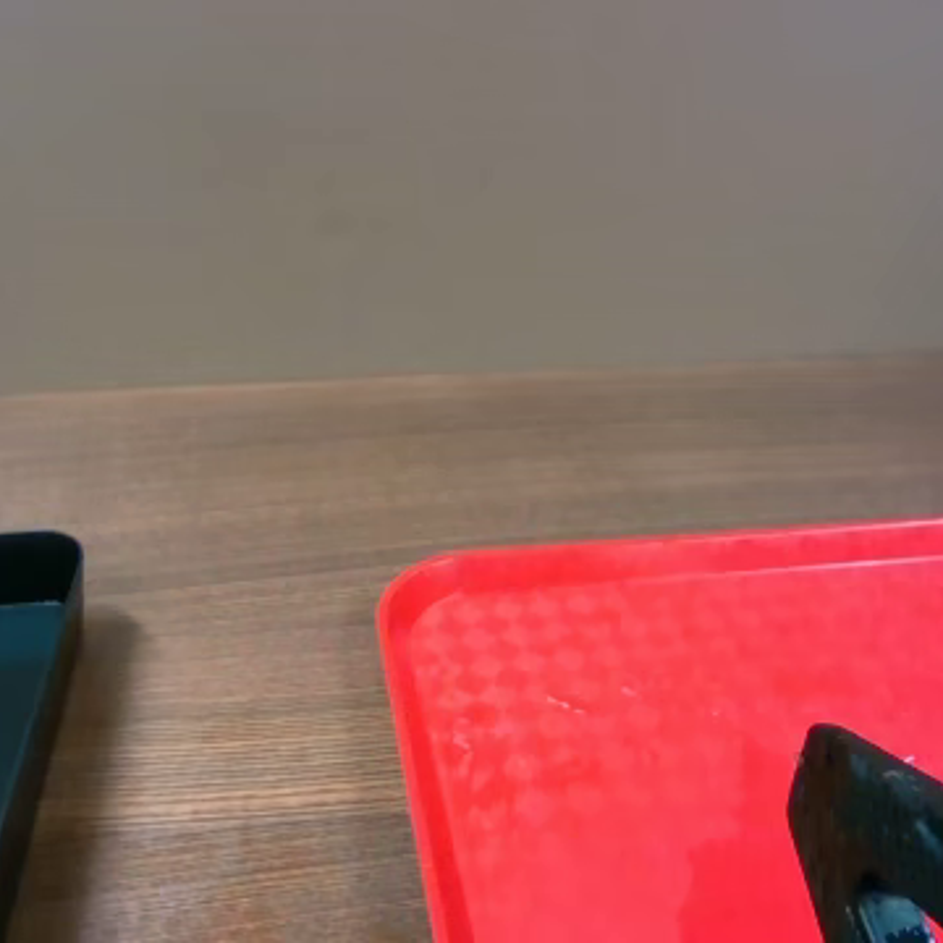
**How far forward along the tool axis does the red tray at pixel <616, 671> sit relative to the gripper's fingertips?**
I'd say 0.207 m.

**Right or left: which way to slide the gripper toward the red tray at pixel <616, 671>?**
Right, judging by the image.

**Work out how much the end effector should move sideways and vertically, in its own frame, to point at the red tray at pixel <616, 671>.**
Move 0.101 m right and 0.153 m down.

